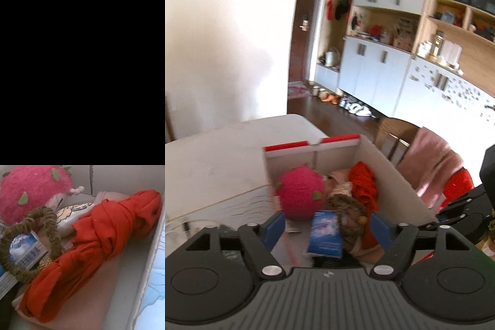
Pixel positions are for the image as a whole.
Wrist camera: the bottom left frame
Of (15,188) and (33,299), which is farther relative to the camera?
(15,188)

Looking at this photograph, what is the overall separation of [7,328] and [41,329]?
0.042m

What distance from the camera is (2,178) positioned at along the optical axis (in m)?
0.282

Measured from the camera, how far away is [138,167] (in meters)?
0.268

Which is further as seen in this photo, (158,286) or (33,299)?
(158,286)

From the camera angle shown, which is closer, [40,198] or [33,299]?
[33,299]

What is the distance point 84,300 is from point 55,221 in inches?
3.10

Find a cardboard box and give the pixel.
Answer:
(152, 251)

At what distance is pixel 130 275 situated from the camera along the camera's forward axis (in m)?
0.250

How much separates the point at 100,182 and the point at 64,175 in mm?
56

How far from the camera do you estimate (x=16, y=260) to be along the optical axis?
0.681 ft

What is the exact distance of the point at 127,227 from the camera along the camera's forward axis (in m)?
0.209

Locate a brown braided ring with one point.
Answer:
(26,245)

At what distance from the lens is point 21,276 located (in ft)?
0.662

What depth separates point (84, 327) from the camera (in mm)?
198

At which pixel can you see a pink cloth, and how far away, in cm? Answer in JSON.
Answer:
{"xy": [73, 329], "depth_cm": 19.7}

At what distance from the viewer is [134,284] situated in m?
0.243

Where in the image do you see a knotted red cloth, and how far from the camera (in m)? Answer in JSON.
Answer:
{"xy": [97, 242], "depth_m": 0.201}

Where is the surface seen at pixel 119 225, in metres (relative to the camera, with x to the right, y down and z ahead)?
(0.033, -0.020, 0.205)

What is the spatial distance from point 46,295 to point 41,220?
0.080 metres

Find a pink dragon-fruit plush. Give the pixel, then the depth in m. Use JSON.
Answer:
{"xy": [33, 190], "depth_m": 0.254}

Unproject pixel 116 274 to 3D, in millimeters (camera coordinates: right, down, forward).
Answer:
(35, 27, 234)
